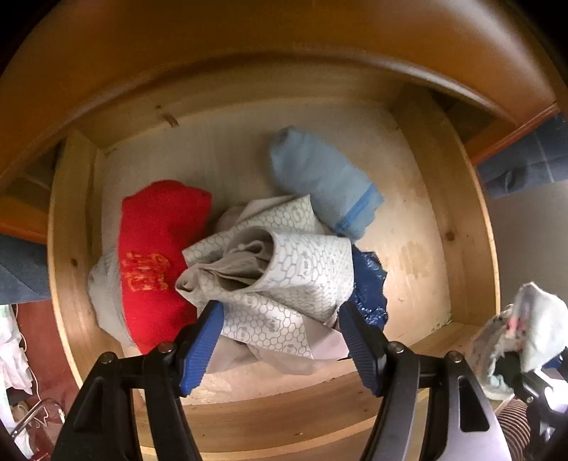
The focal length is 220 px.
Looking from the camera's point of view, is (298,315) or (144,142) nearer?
(298,315)

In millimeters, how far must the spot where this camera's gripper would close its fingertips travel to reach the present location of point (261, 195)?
92

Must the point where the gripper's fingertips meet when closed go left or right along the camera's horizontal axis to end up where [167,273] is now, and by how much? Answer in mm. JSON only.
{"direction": "left", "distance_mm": 64}

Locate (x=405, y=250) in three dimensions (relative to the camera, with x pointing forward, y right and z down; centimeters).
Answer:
(18.6, 12.1, 0.6)

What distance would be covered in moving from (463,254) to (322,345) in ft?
0.555

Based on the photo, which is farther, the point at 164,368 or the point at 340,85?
the point at 340,85

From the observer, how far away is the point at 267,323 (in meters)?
0.111

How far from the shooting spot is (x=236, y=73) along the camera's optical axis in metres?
0.140

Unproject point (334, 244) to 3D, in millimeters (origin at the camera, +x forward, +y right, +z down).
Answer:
(121, 31, 0)

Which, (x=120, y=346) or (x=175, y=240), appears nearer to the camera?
(x=175, y=240)

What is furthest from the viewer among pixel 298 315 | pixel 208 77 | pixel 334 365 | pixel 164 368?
pixel 334 365

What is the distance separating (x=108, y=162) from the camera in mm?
168

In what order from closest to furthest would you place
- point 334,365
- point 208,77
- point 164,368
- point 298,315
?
point 164,368
point 298,315
point 208,77
point 334,365

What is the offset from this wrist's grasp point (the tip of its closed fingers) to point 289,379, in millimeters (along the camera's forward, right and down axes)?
(35, 8, 84)

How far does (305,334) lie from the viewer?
112 mm

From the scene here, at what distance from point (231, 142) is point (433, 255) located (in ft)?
0.762

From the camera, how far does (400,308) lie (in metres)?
0.181

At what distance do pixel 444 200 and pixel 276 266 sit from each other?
0.193 metres

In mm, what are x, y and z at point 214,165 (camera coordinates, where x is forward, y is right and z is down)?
(178, -59, -70)

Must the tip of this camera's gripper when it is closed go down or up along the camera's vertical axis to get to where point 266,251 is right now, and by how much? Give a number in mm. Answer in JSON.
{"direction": "up", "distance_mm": 31}

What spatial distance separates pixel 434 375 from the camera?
0.182 feet

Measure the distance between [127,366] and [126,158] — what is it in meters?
0.200

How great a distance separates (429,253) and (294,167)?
16.3cm

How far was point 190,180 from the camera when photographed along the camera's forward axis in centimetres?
17.5

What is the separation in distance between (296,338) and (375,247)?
115 millimetres

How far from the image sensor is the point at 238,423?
13.1 centimetres

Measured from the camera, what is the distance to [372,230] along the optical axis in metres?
0.185
